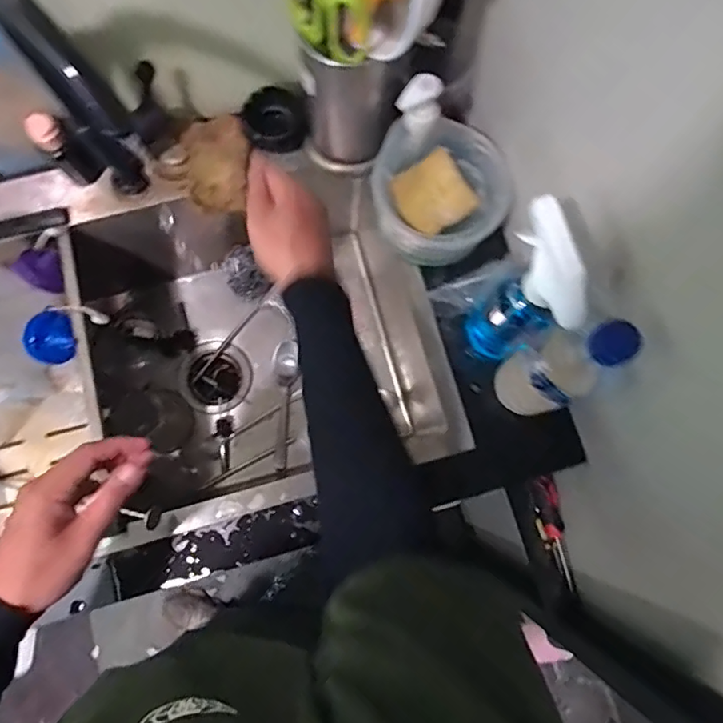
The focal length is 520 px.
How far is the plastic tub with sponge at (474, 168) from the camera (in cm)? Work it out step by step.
Edge pixels: (441, 117), (441, 266)
Actual span across the line of sight ≈ 16.3 cm
Apparent span = 266 - 117 = 149 px
Distance from the camera = focal length · actual span / apparent span = 520 · 16.3 / 149 = 56.9 cm
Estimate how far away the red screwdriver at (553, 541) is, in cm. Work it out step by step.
Edge pixels: (543, 476), (564, 588)
Actual span across the line of sight ≈ 15.1 cm
Apparent span = √((564 - 543)² + (588 - 476)²) = 114 px
Distance from the camera = focal length · actual span / apparent span = 520 · 15.1 / 114 = 68.9 cm
